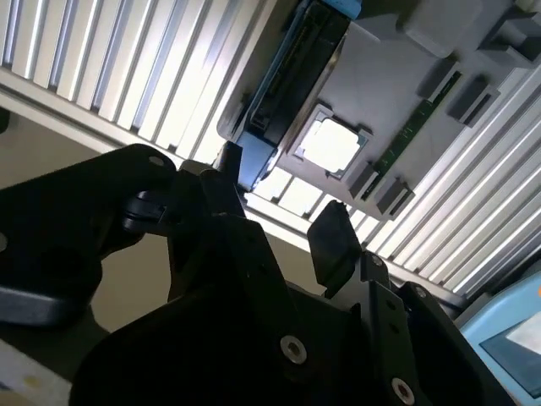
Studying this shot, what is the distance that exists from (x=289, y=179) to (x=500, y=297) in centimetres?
27.3

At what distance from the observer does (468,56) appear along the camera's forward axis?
0.28m

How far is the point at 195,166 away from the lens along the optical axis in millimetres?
124

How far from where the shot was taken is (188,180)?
0.356ft

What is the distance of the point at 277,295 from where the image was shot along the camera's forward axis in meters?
0.08

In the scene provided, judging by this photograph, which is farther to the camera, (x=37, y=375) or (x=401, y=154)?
(x=401, y=154)

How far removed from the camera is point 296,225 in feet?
1.24

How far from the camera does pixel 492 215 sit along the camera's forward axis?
1.185 feet

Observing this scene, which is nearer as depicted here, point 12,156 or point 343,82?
point 343,82

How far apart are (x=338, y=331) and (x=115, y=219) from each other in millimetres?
67

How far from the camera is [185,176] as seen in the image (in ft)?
0.36

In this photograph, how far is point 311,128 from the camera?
12.01 inches

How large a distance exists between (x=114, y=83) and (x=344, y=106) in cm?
21.5

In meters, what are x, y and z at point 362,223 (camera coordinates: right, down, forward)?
(0.104, 0.025, 0.373)

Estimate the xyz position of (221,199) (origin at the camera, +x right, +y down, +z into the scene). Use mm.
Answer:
(-15, -1, 107)

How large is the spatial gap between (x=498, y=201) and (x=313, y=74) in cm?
30.4

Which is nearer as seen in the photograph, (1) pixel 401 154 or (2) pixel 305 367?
(2) pixel 305 367

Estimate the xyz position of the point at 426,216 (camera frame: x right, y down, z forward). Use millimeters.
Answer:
(173, 17, 366)

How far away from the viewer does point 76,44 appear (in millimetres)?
296

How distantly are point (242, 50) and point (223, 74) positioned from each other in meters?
0.03

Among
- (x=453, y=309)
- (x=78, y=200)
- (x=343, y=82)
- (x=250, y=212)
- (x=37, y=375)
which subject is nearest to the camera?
(x=37, y=375)

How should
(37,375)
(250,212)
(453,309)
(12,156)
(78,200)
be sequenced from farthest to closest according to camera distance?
(12,156) > (453,309) > (250,212) > (78,200) > (37,375)

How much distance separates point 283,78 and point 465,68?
0.706ft
